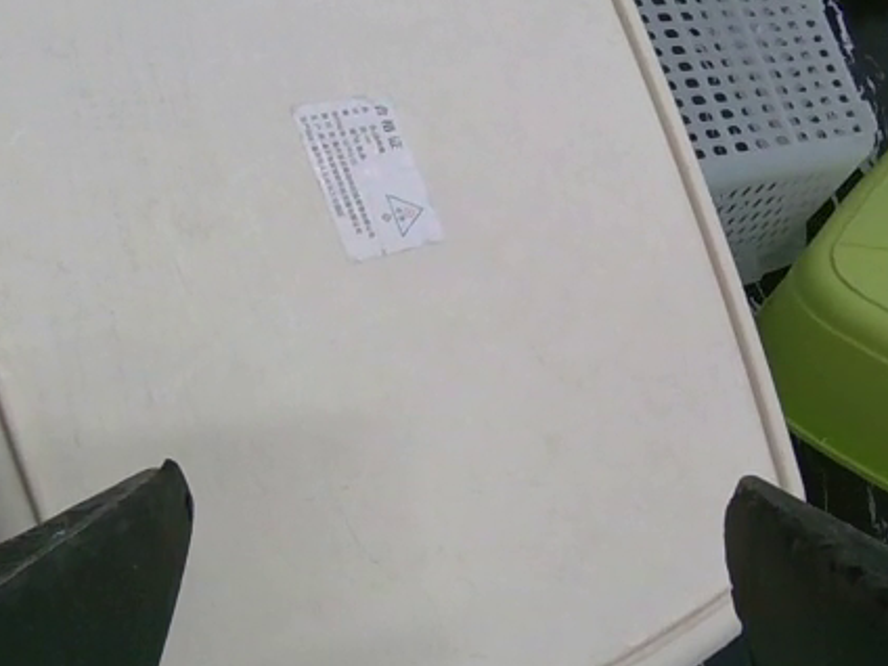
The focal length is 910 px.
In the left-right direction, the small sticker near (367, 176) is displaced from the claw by 26 mm to the left.
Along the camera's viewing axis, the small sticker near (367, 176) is 254 mm out.
